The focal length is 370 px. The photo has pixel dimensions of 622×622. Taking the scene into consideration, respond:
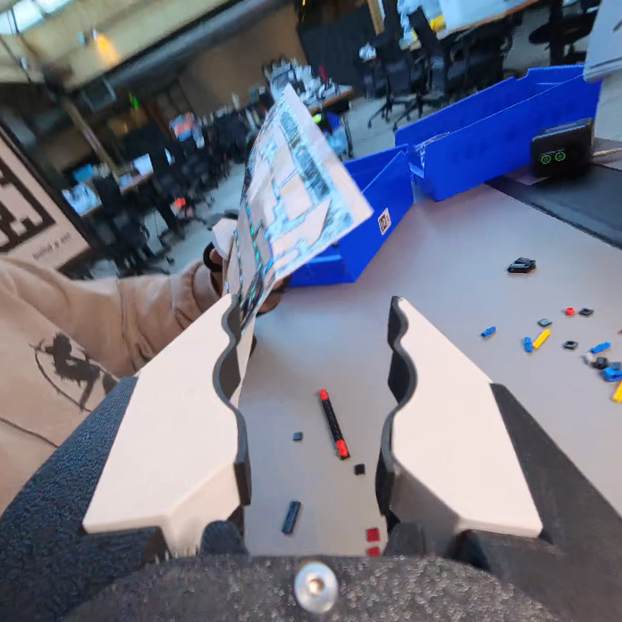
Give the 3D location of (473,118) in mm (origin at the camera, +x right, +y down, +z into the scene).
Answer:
(335, -390, 763)

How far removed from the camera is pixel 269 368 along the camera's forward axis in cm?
46.2

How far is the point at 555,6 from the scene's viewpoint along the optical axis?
268.9 cm

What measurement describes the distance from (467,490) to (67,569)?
66 millimetres

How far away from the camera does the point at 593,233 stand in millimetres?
413

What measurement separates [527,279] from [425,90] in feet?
15.70

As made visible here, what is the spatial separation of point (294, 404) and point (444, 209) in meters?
0.43

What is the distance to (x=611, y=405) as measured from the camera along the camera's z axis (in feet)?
0.81

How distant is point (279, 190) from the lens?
0.17 m

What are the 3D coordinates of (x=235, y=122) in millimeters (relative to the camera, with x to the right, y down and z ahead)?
(-1003, -2532, 5149)

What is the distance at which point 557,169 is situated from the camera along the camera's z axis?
0.55 meters

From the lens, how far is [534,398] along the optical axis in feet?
0.91

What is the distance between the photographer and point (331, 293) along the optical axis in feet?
1.81

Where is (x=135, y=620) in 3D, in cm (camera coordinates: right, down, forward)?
(-2.2, 3.9, 4.5)

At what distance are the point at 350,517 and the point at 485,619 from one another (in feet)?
0.80

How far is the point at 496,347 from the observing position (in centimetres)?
33.4

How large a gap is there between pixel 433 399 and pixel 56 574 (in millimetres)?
76
